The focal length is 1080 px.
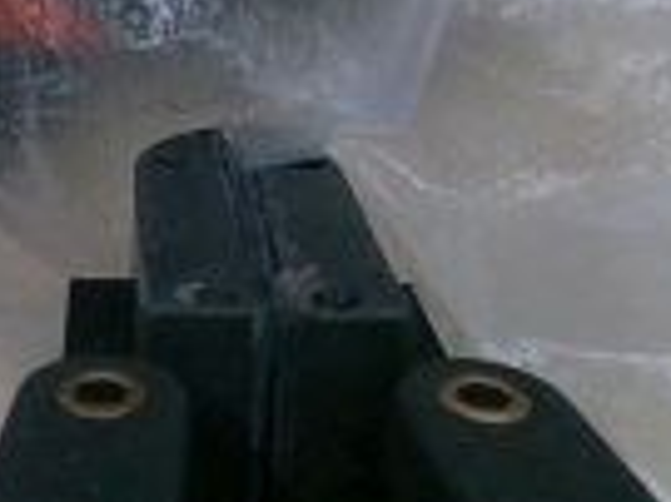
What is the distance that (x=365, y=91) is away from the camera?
0.534ft

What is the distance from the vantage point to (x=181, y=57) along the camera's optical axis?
148mm

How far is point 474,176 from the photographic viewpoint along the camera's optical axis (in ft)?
0.56

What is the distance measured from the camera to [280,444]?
0.275ft

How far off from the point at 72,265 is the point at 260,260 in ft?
0.21

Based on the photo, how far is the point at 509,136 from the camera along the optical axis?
173 millimetres

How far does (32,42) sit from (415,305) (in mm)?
77

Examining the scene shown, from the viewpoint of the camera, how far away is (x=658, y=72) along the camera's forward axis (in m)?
0.18

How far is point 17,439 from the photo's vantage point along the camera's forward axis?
69 mm

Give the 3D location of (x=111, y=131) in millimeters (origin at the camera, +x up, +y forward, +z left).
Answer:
(17, 147, 31)

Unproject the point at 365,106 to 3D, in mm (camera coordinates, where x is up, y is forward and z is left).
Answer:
(22, 163, -4)

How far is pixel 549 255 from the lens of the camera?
0.563ft

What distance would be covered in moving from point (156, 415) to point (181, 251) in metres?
0.02

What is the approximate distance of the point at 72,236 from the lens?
0.15 metres

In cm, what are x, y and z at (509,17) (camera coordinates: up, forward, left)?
(3.7, 17.4, -2.6)
